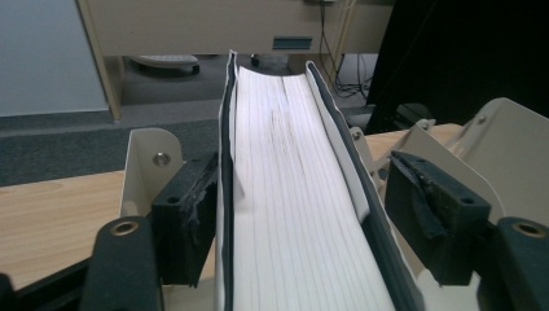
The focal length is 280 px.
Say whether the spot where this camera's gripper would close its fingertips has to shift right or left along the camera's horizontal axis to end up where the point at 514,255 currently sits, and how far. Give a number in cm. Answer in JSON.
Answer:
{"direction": "right", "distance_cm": 3.5}

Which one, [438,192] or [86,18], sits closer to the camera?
[438,192]

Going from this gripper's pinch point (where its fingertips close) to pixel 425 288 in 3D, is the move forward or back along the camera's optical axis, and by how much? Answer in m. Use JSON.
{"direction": "forward", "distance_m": 0.166}

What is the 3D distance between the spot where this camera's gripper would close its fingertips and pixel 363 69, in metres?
1.960

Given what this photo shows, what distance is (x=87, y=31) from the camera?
108.9cm

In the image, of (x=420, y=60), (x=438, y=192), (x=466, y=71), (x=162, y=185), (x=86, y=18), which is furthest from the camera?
(x=420, y=60)

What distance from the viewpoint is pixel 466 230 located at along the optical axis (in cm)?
6.7

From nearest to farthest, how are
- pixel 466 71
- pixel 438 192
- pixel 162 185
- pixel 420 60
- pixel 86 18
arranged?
1. pixel 438 192
2. pixel 162 185
3. pixel 86 18
4. pixel 466 71
5. pixel 420 60

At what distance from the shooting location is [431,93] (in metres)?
1.421

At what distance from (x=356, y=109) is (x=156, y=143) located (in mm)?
1751

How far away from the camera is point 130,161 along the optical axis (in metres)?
0.136

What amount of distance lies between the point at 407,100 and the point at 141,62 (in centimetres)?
155.0

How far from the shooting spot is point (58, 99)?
4.002 feet

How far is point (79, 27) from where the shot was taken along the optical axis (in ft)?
3.522

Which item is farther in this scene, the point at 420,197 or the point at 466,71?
the point at 466,71

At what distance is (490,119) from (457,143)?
33mm

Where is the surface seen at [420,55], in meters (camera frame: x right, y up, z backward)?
(0.704, 0.479, -1.334)

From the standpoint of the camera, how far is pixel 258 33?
1308mm

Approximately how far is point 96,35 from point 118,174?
1063mm

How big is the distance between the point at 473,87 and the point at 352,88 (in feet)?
2.568

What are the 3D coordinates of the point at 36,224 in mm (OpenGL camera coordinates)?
(-235, -70, -277)

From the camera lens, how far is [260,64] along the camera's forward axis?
193.1 centimetres

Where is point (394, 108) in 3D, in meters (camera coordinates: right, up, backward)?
(0.689, 0.266, -1.592)

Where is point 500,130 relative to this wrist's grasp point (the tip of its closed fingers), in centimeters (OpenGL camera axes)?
(19.4, 2.9, -13.8)

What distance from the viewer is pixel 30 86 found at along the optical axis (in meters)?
1.151

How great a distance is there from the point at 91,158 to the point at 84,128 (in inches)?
8.48

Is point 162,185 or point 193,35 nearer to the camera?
point 162,185
